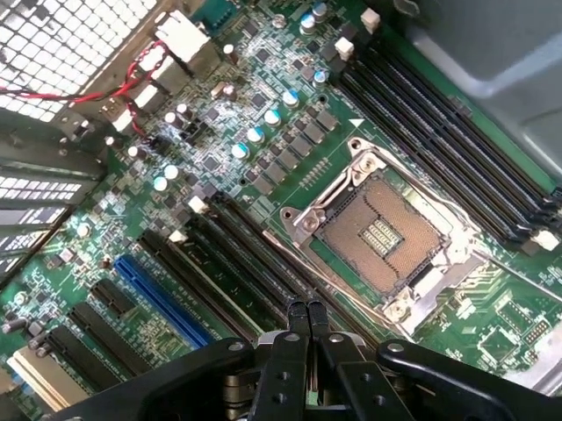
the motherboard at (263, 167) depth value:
200 mm
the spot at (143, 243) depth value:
195 mm
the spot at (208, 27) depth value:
197 mm
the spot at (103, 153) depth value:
205 mm
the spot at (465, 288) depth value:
196 mm
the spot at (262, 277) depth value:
200 mm
